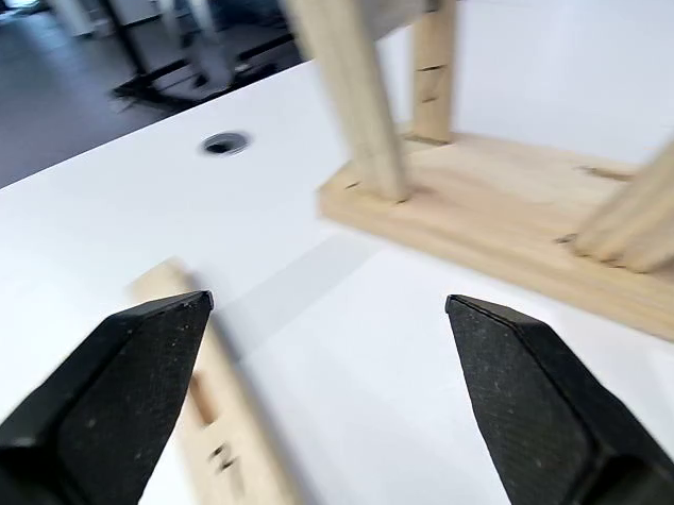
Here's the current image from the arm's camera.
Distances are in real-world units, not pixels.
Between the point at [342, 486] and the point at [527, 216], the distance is 0.20 m.
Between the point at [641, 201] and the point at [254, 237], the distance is 0.23 m.
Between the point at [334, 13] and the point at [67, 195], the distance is 0.31 m.
